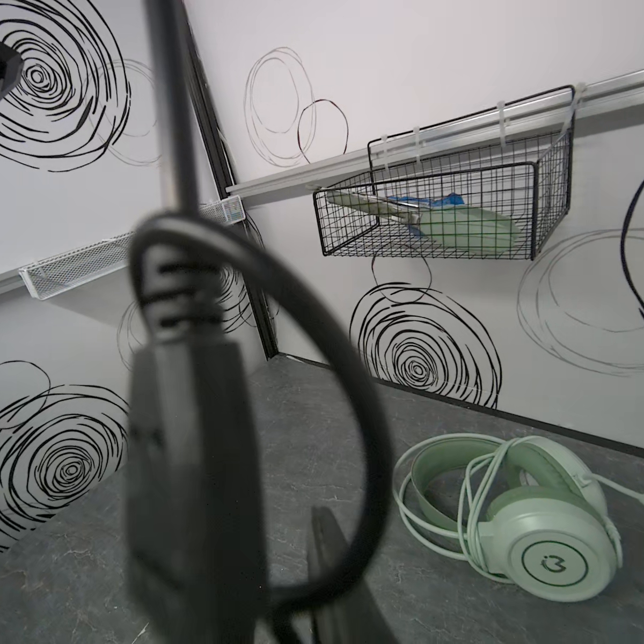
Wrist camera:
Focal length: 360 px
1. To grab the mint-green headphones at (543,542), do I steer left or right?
Right.
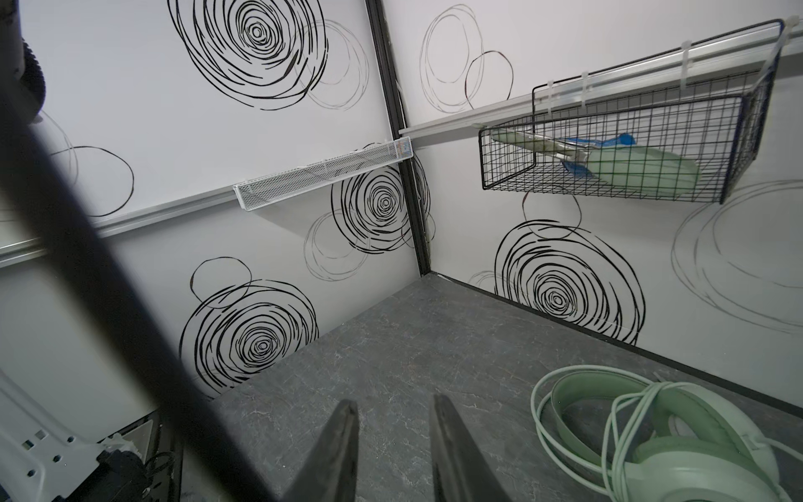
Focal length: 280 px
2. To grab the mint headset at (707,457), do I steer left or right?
Right.
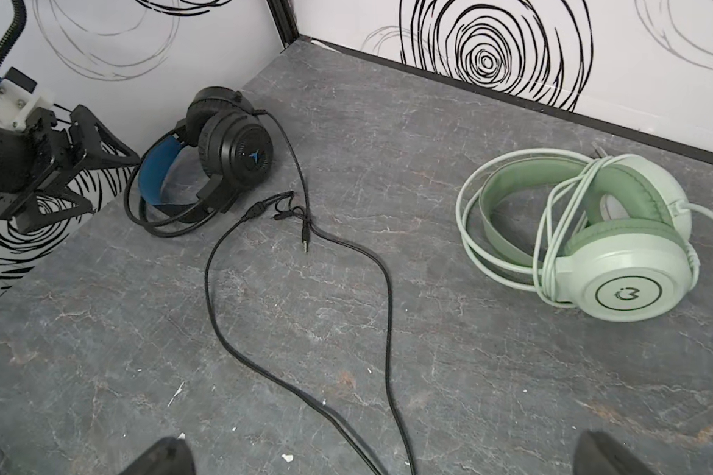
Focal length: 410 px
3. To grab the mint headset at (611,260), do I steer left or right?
Right.
